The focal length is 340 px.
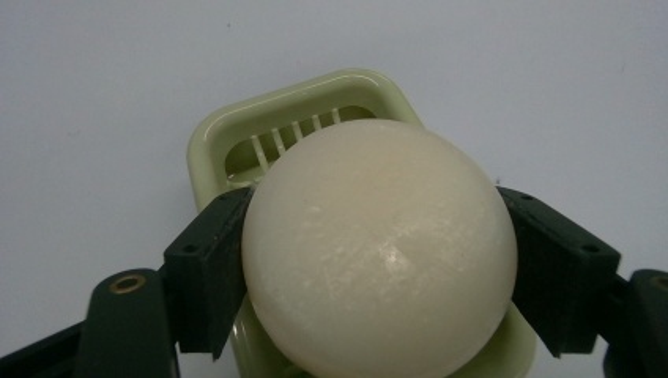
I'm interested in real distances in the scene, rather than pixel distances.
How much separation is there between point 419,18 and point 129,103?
163 mm

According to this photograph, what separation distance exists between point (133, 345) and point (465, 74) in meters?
0.180

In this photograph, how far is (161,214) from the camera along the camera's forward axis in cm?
14.8

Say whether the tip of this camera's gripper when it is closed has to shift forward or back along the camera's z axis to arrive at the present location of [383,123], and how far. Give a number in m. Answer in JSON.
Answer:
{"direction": "back", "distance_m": 0.028}

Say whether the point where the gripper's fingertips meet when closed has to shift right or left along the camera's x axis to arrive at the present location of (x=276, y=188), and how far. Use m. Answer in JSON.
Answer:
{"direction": "left", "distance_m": 0.023}

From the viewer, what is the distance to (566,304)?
69 millimetres

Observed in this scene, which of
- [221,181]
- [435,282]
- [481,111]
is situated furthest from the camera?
[481,111]

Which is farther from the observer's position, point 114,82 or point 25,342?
point 114,82

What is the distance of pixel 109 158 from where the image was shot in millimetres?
160

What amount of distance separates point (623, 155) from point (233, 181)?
17.5cm

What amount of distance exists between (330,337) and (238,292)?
0.089ft

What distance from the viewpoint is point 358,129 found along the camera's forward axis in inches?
3.30

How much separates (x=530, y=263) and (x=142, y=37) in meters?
0.217

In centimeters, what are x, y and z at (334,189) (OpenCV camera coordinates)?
(0.0, 0.0, 7.4)

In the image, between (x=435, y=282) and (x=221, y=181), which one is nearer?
(x=435, y=282)

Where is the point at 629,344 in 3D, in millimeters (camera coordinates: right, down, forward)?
(53, 28, 61)

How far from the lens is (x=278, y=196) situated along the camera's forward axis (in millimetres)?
77

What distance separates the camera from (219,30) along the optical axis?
19.3 cm

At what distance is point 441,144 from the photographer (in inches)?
3.25

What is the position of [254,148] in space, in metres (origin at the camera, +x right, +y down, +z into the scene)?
(-0.033, -0.017, 0.140)

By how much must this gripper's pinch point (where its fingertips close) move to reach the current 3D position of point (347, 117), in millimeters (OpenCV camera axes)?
(-4, -38, 34)

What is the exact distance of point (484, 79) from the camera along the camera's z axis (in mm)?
176

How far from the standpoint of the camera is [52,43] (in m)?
0.190

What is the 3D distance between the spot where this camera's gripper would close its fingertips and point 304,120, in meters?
0.050

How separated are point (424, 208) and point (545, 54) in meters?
0.165

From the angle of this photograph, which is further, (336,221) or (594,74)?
(594,74)

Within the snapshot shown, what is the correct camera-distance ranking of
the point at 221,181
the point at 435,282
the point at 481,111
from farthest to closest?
the point at 481,111
the point at 221,181
the point at 435,282
